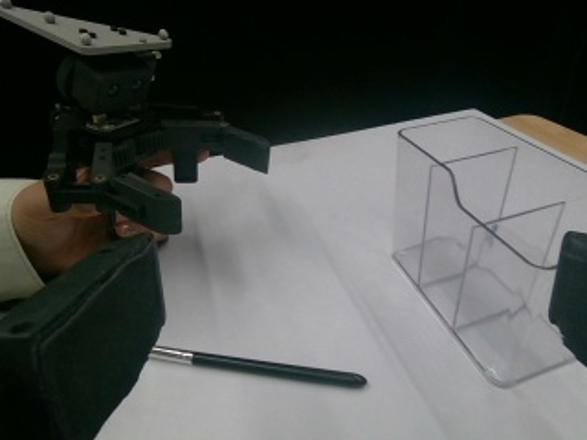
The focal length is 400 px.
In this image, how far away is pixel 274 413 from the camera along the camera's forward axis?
0.696 feet

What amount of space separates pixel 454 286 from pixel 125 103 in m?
0.240

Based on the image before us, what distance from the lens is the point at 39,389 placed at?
0.057 metres

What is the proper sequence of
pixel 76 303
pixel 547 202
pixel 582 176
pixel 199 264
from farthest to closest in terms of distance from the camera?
pixel 199 264
pixel 547 202
pixel 582 176
pixel 76 303

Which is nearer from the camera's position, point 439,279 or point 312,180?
point 439,279

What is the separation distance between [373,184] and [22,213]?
0.292 m

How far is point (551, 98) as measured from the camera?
124.2 cm

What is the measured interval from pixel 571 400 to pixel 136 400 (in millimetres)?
235

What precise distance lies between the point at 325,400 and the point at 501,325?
10.0 cm

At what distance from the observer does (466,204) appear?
25.2 centimetres

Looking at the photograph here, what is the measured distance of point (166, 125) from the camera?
0.941 ft

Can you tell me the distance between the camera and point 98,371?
0.067m

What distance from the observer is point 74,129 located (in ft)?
0.848

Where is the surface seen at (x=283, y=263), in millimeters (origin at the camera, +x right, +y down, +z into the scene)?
(-7, 34, 313)

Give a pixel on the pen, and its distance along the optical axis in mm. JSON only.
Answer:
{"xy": [272, 369], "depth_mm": 230}

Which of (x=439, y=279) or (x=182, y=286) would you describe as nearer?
(x=439, y=279)

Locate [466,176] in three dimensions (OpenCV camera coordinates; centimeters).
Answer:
(10.8, -2.7, 24.0)

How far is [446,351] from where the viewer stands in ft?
0.758

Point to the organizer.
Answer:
[501, 239]
